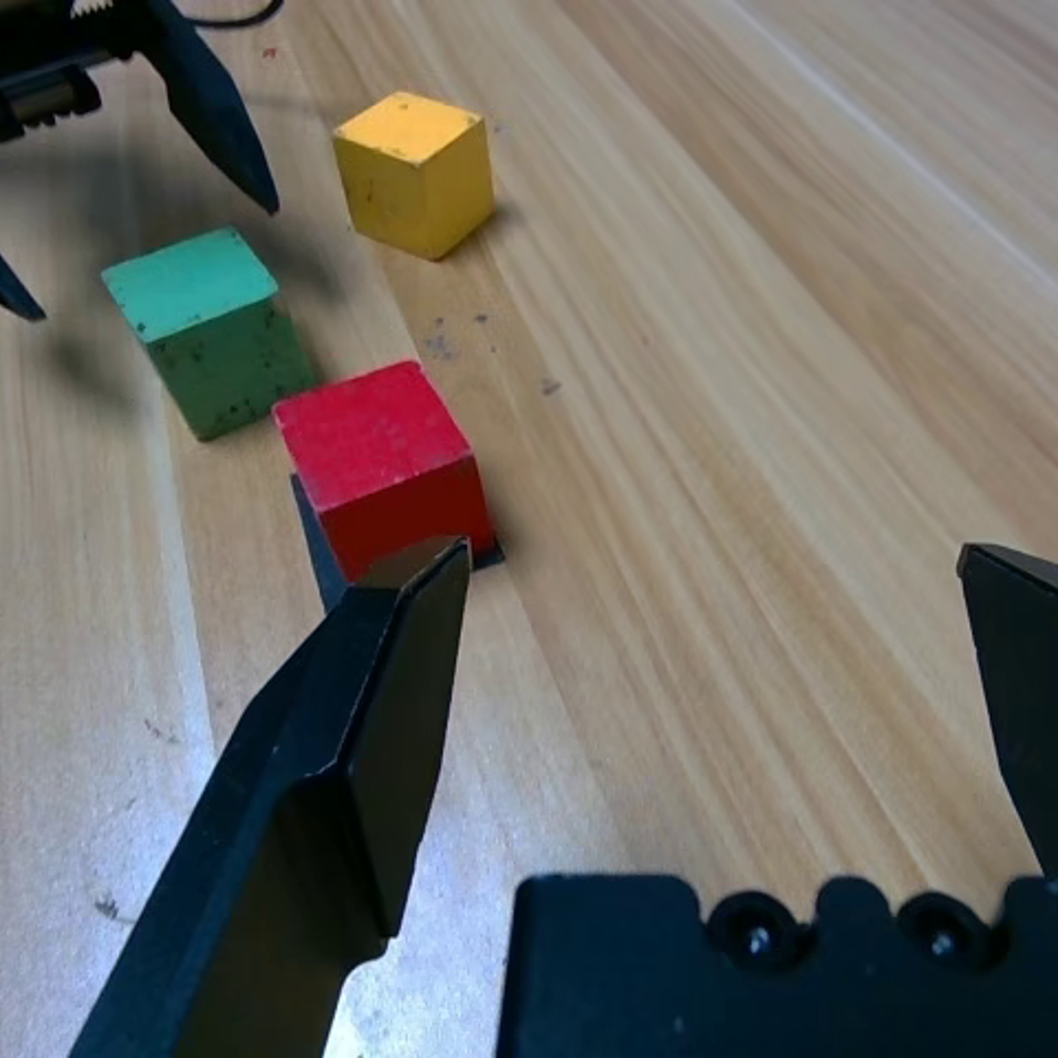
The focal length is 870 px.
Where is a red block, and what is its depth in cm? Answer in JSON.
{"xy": [382, 457], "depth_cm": 21.1}
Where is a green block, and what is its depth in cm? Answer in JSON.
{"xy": [197, 298], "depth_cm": 24.6}
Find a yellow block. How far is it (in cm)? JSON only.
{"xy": [413, 155], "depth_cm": 29.5}
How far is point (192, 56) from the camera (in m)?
0.260
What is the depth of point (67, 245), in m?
0.323
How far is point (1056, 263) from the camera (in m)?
0.322
